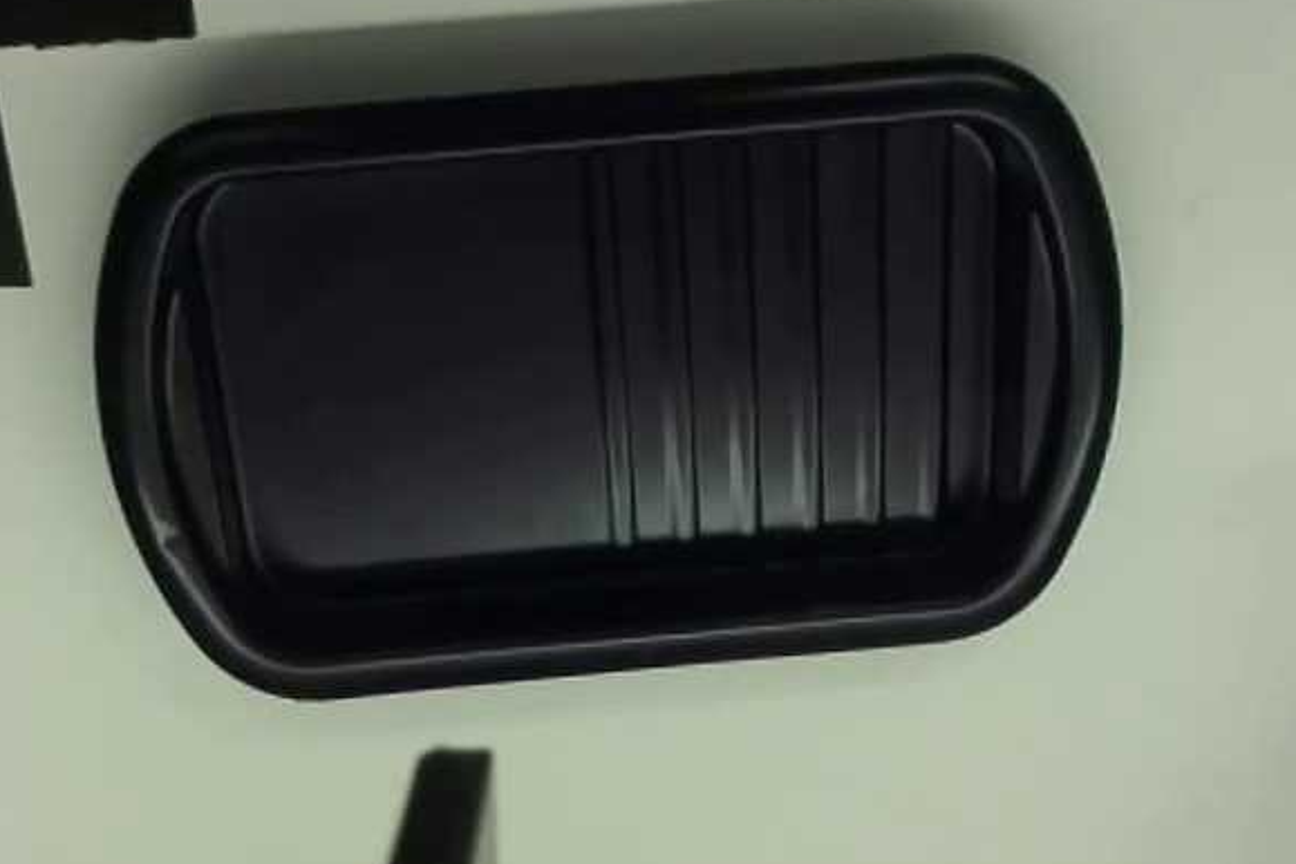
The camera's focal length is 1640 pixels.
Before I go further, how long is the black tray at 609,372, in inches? 10.2 inches.
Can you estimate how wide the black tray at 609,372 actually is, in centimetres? 15.2 centimetres.
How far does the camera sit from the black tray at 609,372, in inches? 17.4 inches.
